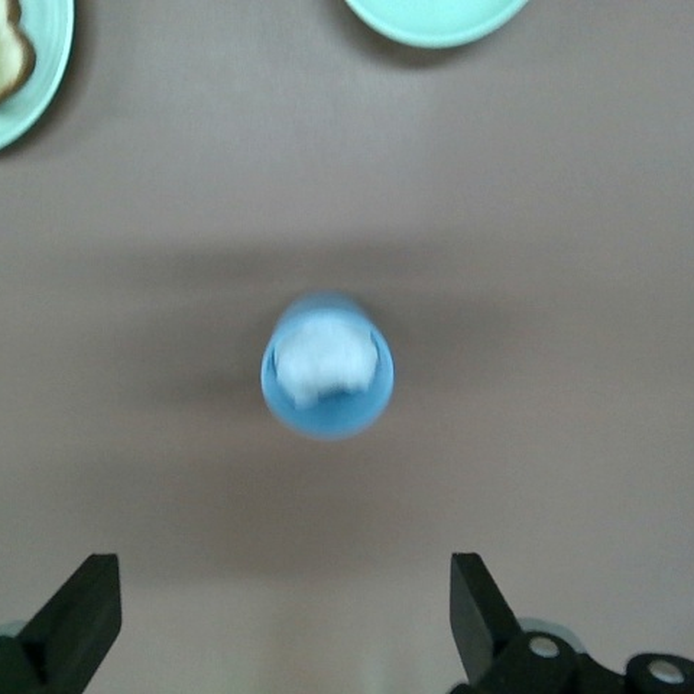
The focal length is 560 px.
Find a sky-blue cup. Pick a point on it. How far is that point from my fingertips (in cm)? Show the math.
Where the fingertips would meet: pixel (287, 565), depth ≈ 16.4 cm
Sky-blue cup: pixel (339, 415), depth ≈ 37.8 cm
Ahead = object depth - fingertip depth = 37.8 - 16.4 = 21.4 cm
Right of the fingertips ≈ 2.1 cm
Down from the fingertips ≈ -2.0 cm
Distance = √(ahead² + right² + down²) = √(21.4² + 2.1² + (-2.0)²) = 21.6 cm
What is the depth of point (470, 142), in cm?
39.0
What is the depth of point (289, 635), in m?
0.540
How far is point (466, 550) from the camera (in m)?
0.512
